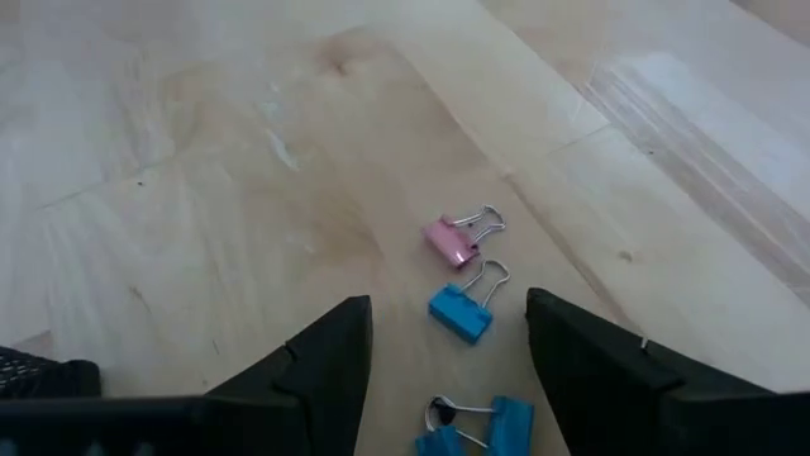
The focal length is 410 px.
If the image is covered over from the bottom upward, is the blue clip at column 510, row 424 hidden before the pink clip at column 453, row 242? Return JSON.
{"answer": "yes"}
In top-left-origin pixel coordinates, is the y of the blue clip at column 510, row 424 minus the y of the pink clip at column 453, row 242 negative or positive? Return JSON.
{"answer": "positive"}
